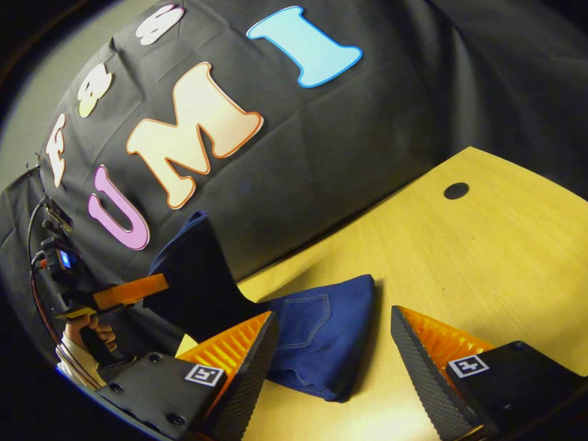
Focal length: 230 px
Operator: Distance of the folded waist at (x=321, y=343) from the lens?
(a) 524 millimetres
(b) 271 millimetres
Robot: (b)
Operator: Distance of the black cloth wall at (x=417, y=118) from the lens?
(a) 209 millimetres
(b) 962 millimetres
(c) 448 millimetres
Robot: (c)
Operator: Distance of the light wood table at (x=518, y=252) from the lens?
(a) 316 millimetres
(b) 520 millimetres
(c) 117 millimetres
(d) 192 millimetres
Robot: (d)
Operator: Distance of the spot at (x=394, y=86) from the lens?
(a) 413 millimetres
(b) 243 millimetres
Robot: (a)
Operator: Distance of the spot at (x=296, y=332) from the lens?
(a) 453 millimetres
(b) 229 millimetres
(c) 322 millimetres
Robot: (c)
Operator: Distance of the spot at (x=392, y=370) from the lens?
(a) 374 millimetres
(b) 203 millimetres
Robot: (b)
